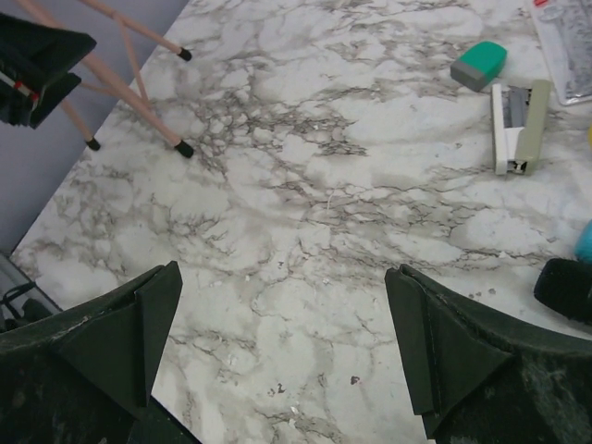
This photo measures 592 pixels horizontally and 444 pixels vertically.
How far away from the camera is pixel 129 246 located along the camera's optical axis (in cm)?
54.7

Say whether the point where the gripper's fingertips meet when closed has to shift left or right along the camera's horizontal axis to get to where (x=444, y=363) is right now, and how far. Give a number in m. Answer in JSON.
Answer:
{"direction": "right", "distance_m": 0.044}

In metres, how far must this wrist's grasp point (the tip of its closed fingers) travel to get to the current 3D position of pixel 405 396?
0.250

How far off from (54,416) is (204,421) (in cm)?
37.1

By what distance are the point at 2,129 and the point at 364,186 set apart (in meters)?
0.647

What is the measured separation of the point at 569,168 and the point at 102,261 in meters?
0.617

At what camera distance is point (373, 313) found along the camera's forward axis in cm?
37.1

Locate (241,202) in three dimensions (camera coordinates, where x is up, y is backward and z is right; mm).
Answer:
(31, -495, -78)

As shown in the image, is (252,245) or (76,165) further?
(76,165)

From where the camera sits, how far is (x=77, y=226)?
24.26 inches

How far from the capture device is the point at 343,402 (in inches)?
13.72

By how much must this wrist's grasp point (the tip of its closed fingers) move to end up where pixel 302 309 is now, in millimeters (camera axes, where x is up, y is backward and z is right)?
(-74, -253, 10)

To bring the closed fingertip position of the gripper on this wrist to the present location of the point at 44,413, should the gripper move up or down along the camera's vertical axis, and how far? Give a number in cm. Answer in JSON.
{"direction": "down", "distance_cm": 1.8}

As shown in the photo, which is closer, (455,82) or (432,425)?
(432,425)

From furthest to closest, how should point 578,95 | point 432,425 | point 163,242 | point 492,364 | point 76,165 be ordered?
point 76,165
point 163,242
point 578,95
point 432,425
point 492,364

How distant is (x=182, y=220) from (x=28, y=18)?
1.487 ft

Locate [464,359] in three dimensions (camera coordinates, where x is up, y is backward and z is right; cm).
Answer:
(-3.1, -8.3, 3.8)

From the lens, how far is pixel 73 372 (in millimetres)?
79

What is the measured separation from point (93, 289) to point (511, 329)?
0.589 meters

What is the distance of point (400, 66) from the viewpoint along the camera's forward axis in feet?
1.584

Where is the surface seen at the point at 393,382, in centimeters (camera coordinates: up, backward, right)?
(-14.8, -33.9, 8.9)

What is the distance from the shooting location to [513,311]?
324mm

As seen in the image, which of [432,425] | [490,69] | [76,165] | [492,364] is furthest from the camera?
[76,165]

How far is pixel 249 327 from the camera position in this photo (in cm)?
41.8

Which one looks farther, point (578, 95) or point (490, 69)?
point (490, 69)

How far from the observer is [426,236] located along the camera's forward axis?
380mm

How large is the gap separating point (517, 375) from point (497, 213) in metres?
0.341
